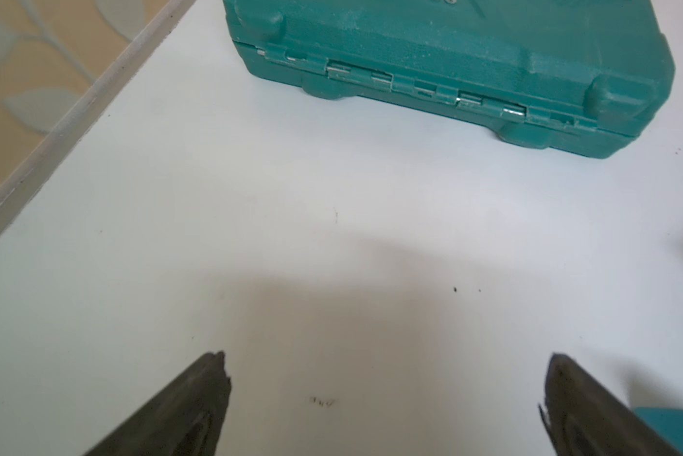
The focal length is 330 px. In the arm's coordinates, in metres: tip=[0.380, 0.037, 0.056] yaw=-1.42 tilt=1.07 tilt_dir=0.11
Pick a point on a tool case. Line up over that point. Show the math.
Tool case: at (466, 15)
Going straight down, the gripper lands at: (378, 386)
Offset right in the image ≈ 0.040 m
Offset up in the image ≈ 0.152 m
Image right, in the arm's axes = (cos(yaw), sin(yaw)) = (cos(-1.42), sin(-1.42)) = (0.150, -0.989)
Image up, in the arm's axes = (-sin(yaw), cos(yaw)) = (0.989, 0.150)
Move = offset right × image right + offset up × image up = 0.040 × (0.150, -0.989) + 0.152 × (0.989, 0.150) = (0.156, -0.017) m
Goal = tip + move = (0.380, 0.037) + (0.156, -0.017) = (0.536, 0.020) m
Length of the move = √(0.156² + (-0.017)²) = 0.157 m
Lined up already (within 0.02 m)? 0.157 ≥ 0.02, so no
